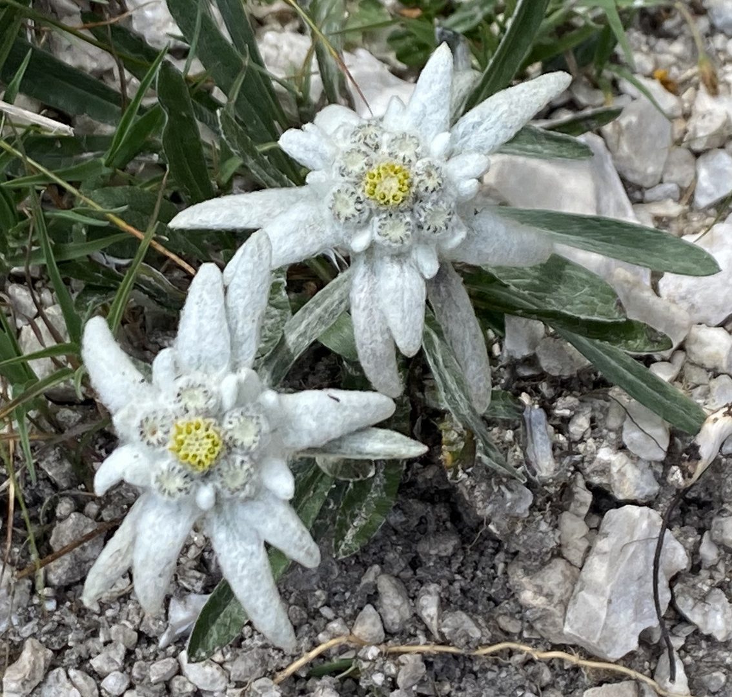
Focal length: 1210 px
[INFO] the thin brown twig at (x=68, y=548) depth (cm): 16.9
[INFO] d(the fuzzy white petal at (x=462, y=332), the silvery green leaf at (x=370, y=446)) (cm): 2.3
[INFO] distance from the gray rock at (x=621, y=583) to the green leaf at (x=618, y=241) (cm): 4.9
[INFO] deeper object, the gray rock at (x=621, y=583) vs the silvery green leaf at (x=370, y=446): gray rock
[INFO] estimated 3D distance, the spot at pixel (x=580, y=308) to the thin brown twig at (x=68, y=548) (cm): 7.8
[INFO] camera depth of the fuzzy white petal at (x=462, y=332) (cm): 15.4
